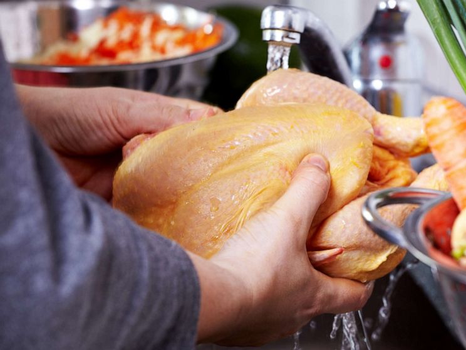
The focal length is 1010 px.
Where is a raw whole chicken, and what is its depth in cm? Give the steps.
Pixel: (260, 170)
Opposite edges: (115, 175), (441, 185)
Size in the image = sqrt((441 - 115)^2 + (185 - 175)^2) = 326 px
True size: about 28.0 cm
Distance = focal length * true size / size in the image = 1010 * 28.0 / 326 = 86.7 cm
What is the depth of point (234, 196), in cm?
84.4
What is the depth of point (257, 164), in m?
0.861
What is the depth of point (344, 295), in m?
0.864
